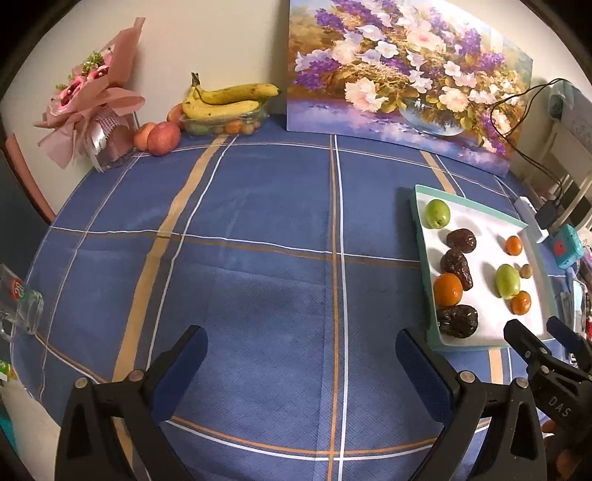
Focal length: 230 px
1. How far back from the lens is the blue tablecloth at [258, 229]?
27.3 cm
2. the point at [245, 86] further from lens than the point at [239, 335]
Write 1 for yes and 0 for no.
1
3. In three-dimensional space, how far apart are the blue tablecloth at [258, 229] and the point at [223, 258]?
5.6 cm
4. Is the point at [157, 222] at less than 60 cm from the camera? Write 1 for yes and 0 for no.
1
5. Camera-wise, the point at [379, 120] or the point at [223, 258], which is closer?
the point at [223, 258]
6. Estimate depth: the point at [115, 294].
21.7 cm
